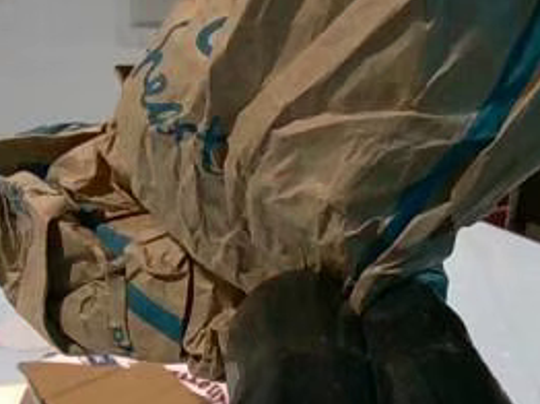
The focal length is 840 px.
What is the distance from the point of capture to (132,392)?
36.4 centimetres

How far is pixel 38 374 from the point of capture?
0.372 metres

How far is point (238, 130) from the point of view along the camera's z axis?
101 millimetres

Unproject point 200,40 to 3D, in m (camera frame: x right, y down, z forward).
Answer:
(-0.009, -0.021, 0.111)

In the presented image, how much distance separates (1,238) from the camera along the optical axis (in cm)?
15.7

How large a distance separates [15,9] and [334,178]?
30.81 inches

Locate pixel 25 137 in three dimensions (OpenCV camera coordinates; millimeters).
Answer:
(-47, -12, 162)

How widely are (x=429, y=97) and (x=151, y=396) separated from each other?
296mm

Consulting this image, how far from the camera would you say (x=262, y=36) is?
3.95 inches

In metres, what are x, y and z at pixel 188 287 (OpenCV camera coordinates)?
(-0.012, 0.013, 0.128)

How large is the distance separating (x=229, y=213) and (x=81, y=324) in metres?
0.052

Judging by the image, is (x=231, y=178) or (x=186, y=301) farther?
(x=186, y=301)

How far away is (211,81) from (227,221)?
0.018 meters

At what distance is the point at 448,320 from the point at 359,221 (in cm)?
1.5

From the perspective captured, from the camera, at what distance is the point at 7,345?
0.435 metres

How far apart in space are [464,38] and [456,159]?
0.013 meters

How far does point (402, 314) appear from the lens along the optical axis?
85mm

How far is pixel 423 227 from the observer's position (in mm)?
92

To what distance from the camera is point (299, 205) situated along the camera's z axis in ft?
0.306
